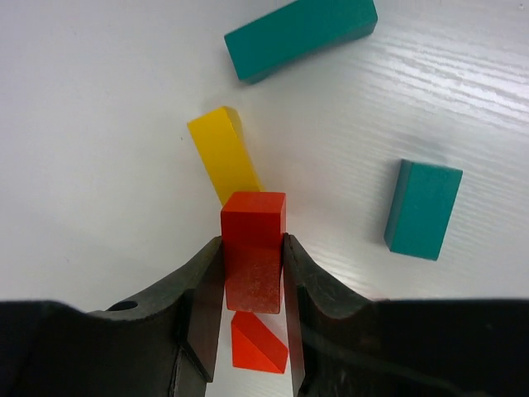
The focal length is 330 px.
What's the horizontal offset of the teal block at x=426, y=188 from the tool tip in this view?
Right: 8.8 cm

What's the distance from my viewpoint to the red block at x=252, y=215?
13.8 cm

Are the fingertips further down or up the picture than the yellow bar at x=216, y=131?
Down

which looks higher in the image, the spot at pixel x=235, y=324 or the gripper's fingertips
The gripper's fingertips

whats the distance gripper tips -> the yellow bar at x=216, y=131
7.0 cm

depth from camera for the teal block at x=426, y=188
16.6 cm

